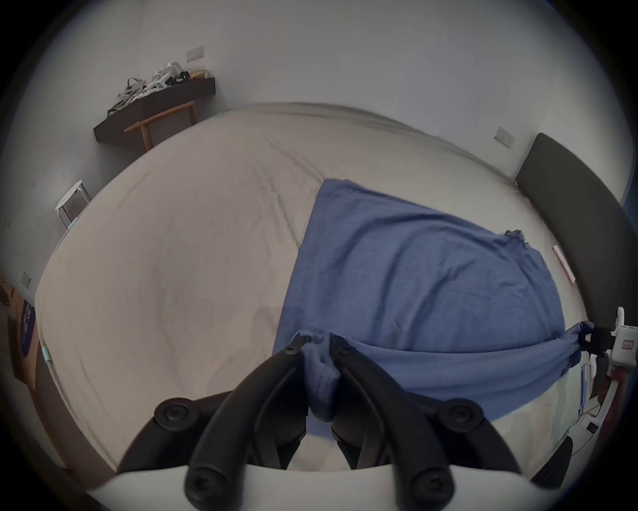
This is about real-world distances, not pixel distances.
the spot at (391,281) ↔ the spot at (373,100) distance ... 1.146 m
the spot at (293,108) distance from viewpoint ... 0.784 m
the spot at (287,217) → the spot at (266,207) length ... 0.041 m
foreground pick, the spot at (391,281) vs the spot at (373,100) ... the spot at (391,281)
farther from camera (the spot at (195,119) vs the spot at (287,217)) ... the spot at (195,119)
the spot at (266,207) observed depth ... 0.278 m
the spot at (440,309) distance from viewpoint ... 0.199 m
